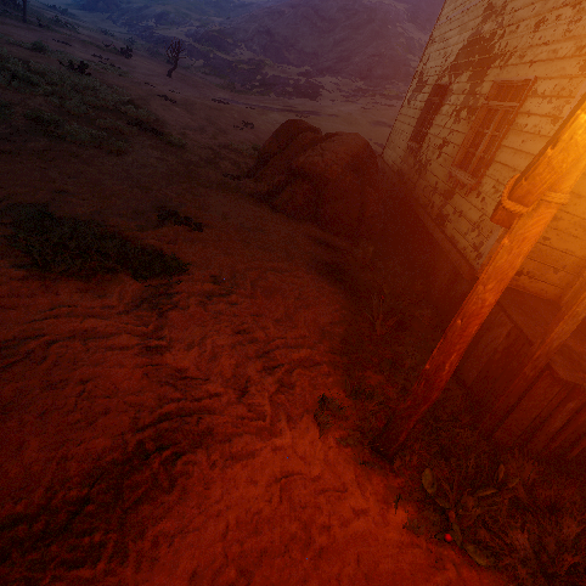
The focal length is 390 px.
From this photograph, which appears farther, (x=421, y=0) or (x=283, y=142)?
(x=421, y=0)

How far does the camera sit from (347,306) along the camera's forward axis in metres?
5.22

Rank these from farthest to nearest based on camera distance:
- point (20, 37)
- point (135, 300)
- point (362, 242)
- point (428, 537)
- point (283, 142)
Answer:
point (20, 37) > point (283, 142) > point (362, 242) > point (135, 300) > point (428, 537)

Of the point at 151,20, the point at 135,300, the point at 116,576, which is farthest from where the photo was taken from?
the point at 151,20

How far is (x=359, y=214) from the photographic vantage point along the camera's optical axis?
25.6 feet

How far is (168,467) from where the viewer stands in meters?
2.52

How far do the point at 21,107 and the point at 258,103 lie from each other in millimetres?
15647

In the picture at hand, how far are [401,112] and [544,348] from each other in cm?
1143

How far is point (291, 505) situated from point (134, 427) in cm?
118

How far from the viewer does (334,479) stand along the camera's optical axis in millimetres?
2828

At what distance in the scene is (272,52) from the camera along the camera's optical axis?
120 feet

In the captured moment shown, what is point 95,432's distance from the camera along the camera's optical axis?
2567mm

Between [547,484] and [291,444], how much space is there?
7.18 feet

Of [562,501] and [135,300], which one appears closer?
[562,501]

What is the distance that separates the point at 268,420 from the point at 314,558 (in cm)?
102

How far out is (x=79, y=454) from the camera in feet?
7.92

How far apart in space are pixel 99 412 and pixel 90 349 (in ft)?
2.10

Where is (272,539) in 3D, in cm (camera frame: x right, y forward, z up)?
(-12, 232, -148)

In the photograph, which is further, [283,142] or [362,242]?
[283,142]

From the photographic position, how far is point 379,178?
8.51 m

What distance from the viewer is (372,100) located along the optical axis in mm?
25375

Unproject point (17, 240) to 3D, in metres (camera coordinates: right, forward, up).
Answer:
(-2.78, 4.08, 0.53)

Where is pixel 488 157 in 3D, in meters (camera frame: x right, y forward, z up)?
(2.93, 5.73, 2.02)
